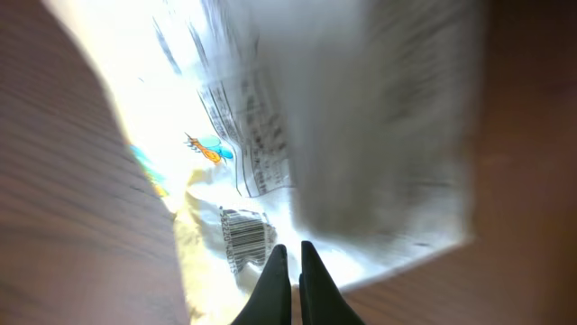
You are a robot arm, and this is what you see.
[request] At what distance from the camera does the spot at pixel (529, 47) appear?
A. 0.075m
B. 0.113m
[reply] B
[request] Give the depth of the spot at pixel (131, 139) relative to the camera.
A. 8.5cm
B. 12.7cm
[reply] B
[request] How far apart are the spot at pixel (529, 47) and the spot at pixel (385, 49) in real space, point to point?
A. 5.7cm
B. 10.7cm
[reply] A
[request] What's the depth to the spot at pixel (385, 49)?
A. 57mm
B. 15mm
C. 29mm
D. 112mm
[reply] D
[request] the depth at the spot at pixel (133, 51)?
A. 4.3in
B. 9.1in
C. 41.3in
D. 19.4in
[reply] A
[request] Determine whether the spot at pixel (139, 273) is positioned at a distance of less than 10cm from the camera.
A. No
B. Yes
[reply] A
